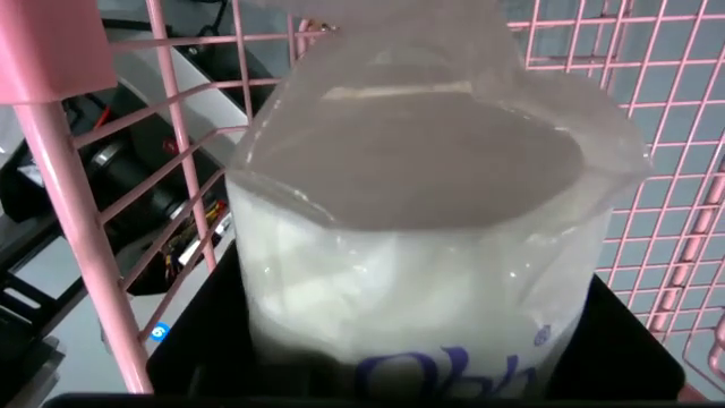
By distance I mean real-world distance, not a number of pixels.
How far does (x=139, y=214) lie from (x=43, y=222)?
5.15 inches

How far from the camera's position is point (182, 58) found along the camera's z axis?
527mm

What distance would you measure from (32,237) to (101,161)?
0.14 m

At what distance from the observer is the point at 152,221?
65.0 centimetres

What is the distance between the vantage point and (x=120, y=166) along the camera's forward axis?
0.61 m

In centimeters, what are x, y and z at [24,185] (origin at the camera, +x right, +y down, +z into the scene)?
(-54.8, -3.0, 61.4)

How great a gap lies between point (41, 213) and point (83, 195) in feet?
2.33

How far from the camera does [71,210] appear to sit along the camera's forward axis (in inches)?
3.63

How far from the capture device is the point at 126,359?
0.371 feet

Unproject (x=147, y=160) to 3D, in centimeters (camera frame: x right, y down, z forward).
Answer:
(-33.9, -6.9, 60.2)

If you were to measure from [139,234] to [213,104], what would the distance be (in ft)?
0.91

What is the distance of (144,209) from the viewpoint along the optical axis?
649 millimetres

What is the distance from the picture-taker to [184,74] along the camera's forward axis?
1.768 ft

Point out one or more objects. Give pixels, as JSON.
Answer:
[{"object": "white plastic-wrapped pack", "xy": [419, 227]}]

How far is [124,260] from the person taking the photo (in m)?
0.64
